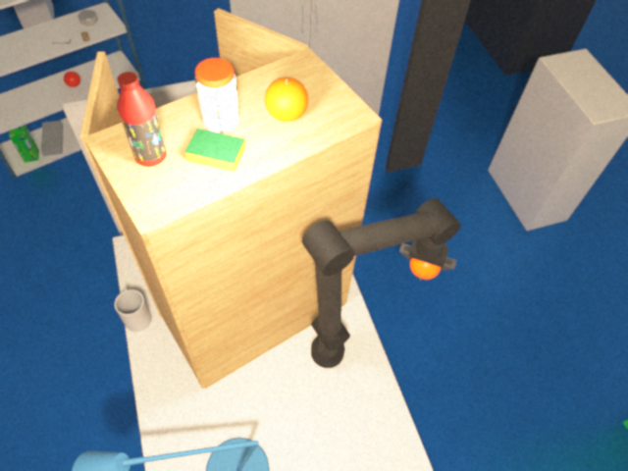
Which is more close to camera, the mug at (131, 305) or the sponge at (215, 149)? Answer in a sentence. The sponge is nearer.
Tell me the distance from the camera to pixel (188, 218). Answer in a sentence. That's 0.92 meters.
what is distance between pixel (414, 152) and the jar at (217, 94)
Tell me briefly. ~2.08 meters
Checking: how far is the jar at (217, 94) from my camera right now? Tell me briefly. Close to 0.94 meters.
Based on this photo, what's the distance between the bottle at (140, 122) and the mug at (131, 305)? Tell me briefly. Straight line: 0.88 meters.
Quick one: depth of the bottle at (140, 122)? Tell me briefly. Depth: 0.88 meters.
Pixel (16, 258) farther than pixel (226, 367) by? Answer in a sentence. Pixel (16, 258) is 1.09 meters farther back.
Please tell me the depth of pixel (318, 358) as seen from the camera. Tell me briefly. 1.55 meters or so.
